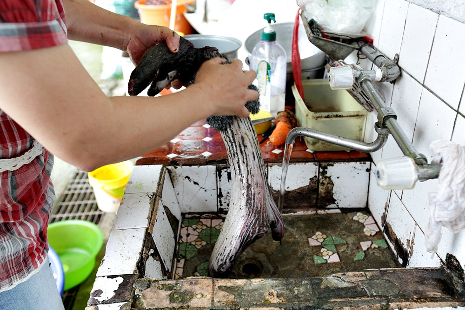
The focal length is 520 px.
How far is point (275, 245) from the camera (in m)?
1.047
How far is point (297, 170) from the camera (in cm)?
108.4
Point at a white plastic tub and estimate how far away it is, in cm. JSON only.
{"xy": [328, 114], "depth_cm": 107.7}
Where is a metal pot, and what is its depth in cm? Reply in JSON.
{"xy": [216, 42], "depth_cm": 134.6}
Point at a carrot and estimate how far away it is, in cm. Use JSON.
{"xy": [282, 127], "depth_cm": 115.1}
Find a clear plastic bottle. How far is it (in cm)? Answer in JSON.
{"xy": [270, 69], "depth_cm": 122.2}
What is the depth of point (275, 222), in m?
0.975
